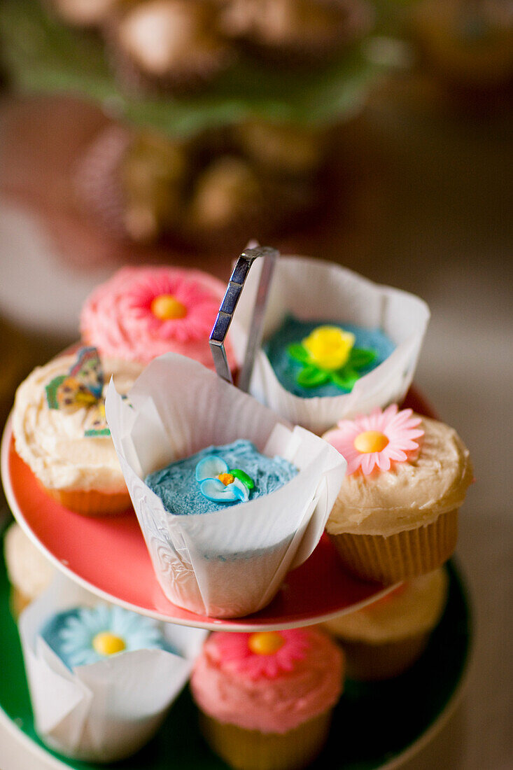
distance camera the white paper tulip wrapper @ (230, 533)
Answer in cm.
40.7 centimetres.
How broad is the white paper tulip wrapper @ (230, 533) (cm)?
9.6 centimetres.
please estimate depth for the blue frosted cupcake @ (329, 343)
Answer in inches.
19.5 inches.
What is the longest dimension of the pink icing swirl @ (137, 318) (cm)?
5.9 centimetres.
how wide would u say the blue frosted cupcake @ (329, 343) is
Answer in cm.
8.1 centimetres.
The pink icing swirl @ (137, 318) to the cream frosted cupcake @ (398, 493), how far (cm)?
14.0 centimetres.
